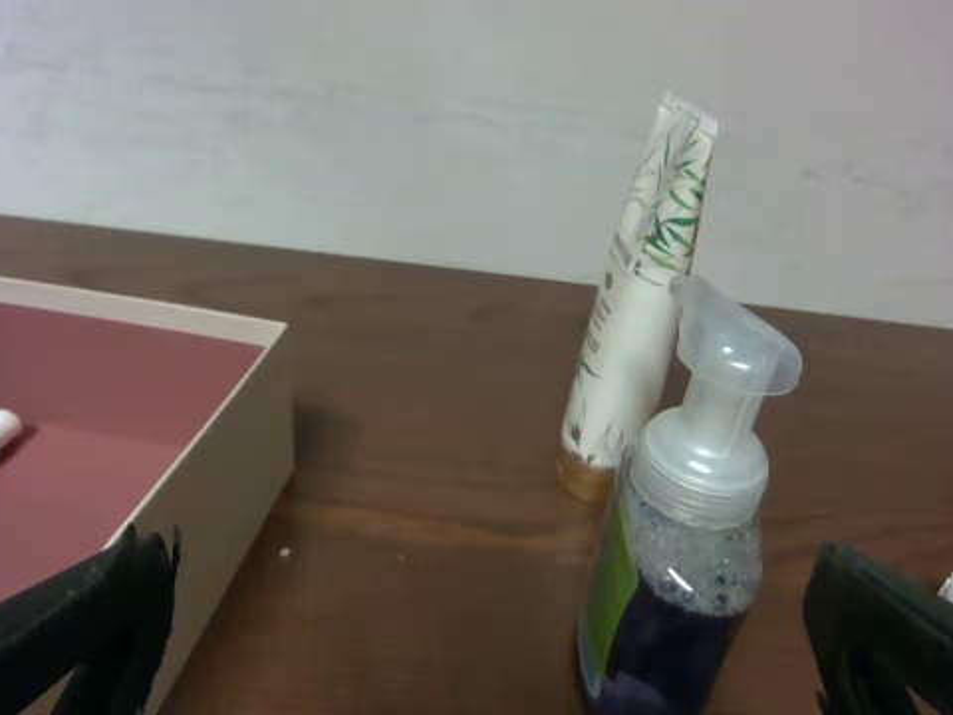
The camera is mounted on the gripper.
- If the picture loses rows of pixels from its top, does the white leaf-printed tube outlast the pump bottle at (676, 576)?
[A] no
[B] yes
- A
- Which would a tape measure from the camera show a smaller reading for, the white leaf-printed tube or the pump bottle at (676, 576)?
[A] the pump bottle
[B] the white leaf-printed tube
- A
